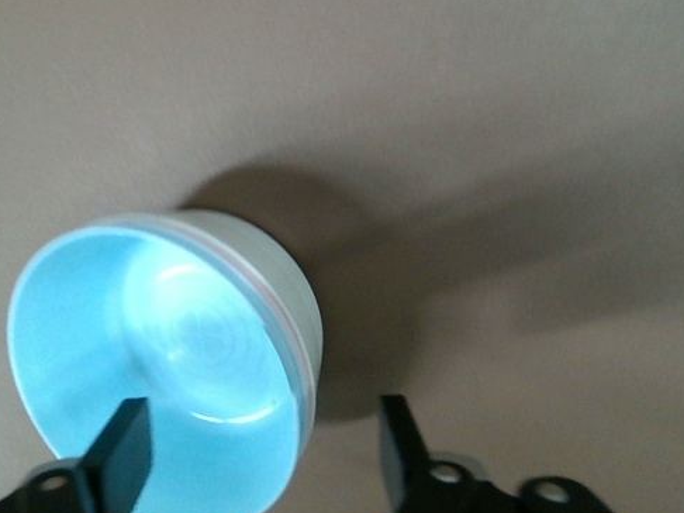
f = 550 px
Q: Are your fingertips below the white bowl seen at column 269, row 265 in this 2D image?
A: yes
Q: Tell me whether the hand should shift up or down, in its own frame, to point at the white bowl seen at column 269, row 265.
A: up
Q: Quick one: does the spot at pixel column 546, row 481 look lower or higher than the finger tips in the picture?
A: lower
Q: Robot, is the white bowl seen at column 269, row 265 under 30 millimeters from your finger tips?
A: no
